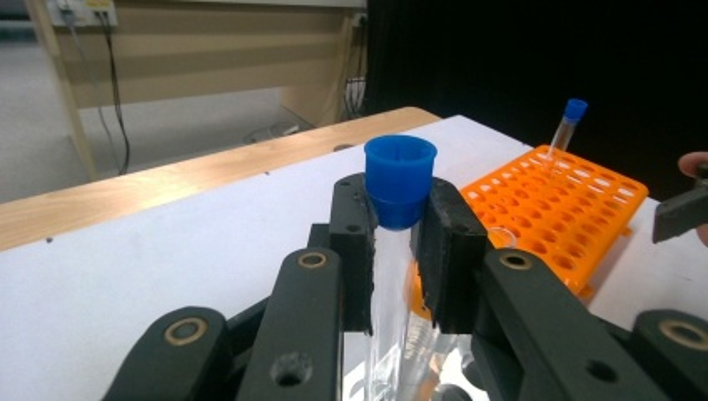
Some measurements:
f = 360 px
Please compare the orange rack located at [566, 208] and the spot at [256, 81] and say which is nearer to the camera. The orange rack located at [566, 208].
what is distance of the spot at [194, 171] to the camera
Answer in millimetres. 430 mm.
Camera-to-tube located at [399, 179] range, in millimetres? 90 mm.
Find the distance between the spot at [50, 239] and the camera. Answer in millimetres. 287 mm.
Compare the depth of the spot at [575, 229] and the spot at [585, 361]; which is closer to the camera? The spot at [585, 361].
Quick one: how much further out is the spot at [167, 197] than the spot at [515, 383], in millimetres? 316 mm.
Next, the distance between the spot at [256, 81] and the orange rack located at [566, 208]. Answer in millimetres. 1536 mm.
